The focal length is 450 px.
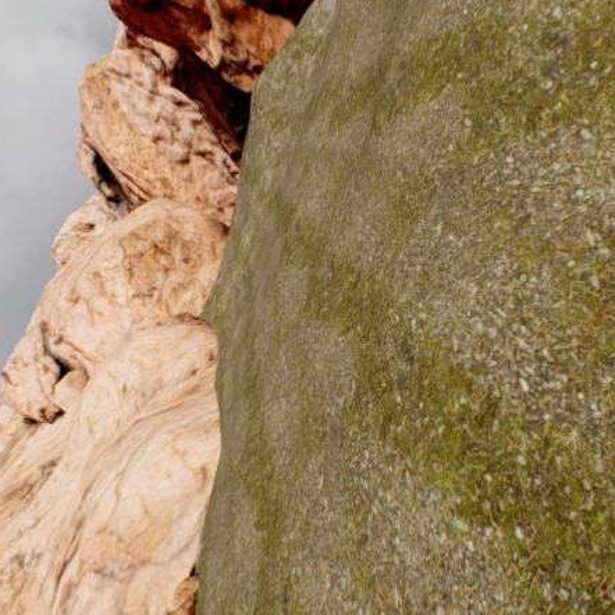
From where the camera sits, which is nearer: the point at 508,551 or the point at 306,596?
the point at 508,551

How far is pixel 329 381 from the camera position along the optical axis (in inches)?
227

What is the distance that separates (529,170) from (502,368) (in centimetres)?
167

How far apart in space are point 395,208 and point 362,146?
237cm

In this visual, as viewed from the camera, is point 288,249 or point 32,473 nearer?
point 288,249

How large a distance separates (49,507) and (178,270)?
49.0ft

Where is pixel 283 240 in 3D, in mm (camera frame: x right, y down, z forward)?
(-529, -1650, 10839)

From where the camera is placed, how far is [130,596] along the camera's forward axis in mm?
10728

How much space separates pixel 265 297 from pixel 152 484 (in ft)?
19.0

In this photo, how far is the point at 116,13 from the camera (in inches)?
1049

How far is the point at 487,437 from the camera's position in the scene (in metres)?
3.16

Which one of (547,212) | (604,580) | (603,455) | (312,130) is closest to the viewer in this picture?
(604,580)

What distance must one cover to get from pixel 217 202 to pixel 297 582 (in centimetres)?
6192

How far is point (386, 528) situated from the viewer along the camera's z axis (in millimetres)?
3850

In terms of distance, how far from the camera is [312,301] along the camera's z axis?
7523 millimetres

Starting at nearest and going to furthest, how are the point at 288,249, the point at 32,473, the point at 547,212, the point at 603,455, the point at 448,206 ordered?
the point at 603,455, the point at 547,212, the point at 448,206, the point at 288,249, the point at 32,473

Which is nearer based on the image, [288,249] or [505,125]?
[505,125]

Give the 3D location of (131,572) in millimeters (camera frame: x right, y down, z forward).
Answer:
(-3958, 6080, 11109)

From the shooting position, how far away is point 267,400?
811cm

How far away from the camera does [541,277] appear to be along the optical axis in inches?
120

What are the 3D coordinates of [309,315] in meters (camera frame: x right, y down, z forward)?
(0.07, 0.11, 7.44)

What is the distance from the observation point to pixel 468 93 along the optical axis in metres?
4.52

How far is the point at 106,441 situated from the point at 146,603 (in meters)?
8.29
